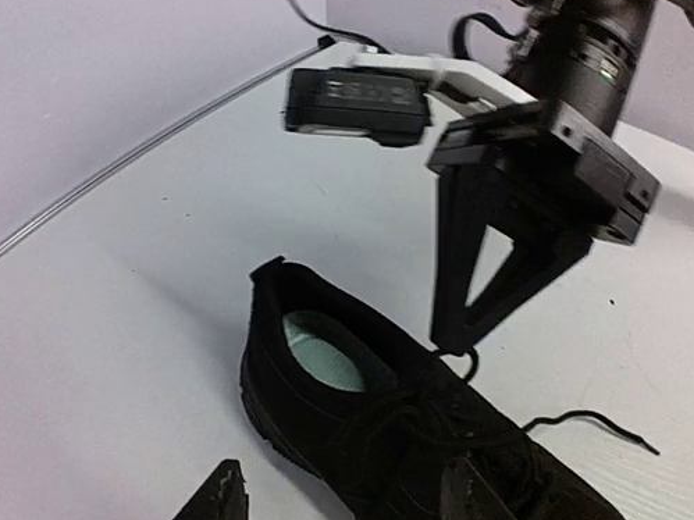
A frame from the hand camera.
the spot at pixel <412, 160> ↔ the spot at pixel <149, 323> distance (inches): 12.5
additional distance the spot at pixel <412, 160> beyond the spot at pixel <149, 323> (inches): 5.7
camera range to the spot at pixel <280, 339> (inches): 9.3
the spot at pixel <380, 66> depth from viewpoint (inches): 6.4
nearer to lens (the spot at pixel <351, 74> / the spot at pixel <71, 427>): spot at pixel <351, 74>
